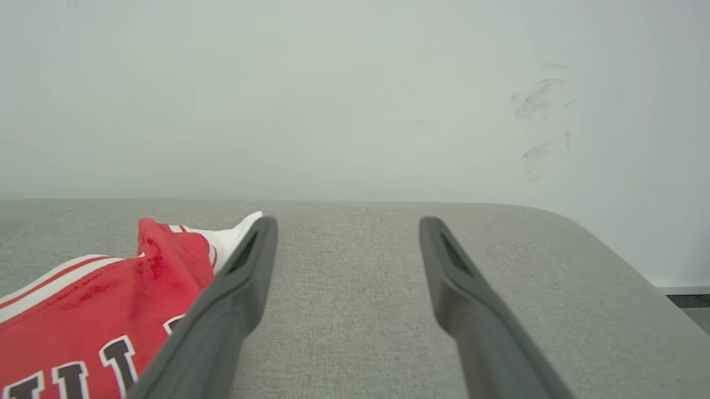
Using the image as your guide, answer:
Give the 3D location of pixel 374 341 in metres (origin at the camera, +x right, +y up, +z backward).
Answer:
(0.014, -0.104, -0.256)

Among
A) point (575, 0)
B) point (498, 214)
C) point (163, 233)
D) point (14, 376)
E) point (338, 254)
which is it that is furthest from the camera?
point (575, 0)

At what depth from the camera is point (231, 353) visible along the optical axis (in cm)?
7.3

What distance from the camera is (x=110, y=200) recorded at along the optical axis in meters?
0.467

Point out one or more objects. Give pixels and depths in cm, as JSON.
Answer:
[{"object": "garment", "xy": [70, 312], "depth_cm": 17.1}, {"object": "white wall", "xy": [345, 60], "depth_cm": 56.3}]

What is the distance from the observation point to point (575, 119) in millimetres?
618

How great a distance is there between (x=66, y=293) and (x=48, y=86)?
57.1cm

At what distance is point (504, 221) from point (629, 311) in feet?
0.536

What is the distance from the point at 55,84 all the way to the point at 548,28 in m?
0.802

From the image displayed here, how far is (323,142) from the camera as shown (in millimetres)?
617

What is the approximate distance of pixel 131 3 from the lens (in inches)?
20.32

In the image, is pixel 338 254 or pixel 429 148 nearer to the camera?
pixel 338 254

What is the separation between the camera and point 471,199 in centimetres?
67.4

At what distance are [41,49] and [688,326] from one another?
2.946 feet

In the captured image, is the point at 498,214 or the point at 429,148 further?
the point at 429,148

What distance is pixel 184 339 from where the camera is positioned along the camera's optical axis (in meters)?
0.067

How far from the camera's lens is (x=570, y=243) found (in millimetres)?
407

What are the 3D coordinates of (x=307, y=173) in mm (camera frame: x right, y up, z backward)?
(-85, 48, -640)
